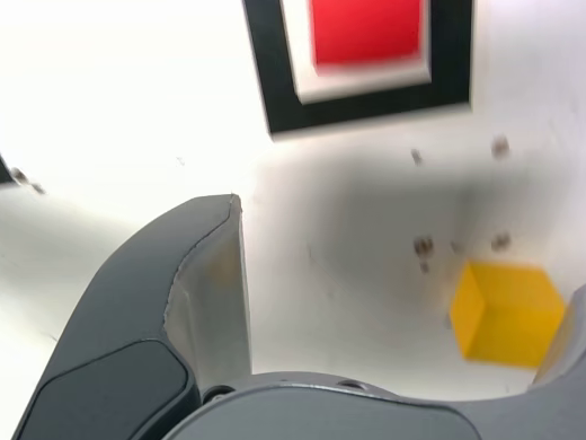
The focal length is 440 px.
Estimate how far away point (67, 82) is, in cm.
23.9
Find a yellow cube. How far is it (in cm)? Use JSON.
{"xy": [507, 307], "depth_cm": 21.5}
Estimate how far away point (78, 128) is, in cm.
25.3
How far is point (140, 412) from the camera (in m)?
0.06
